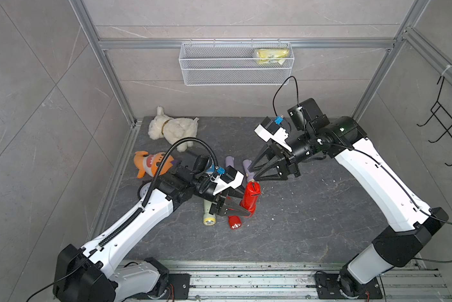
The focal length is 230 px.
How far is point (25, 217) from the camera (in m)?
0.641
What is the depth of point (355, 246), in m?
0.833
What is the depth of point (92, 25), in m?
0.879
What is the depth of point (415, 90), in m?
0.870
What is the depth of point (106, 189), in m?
1.034
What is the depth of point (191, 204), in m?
0.939
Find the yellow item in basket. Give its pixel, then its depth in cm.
(266, 55), 86.4 cm
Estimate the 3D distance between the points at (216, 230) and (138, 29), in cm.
82.5
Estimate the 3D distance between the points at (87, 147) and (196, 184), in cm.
55.7
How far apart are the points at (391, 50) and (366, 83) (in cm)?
18.3
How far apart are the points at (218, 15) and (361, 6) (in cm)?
51.8
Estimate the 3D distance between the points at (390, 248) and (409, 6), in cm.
86.1
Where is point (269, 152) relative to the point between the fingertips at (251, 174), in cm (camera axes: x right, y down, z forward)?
4.6, -5.3, 1.2
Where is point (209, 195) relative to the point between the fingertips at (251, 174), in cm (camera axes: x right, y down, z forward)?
-10.7, 6.0, 3.9
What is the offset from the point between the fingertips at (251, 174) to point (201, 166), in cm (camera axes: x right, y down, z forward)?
-12.6, -1.5, 3.6
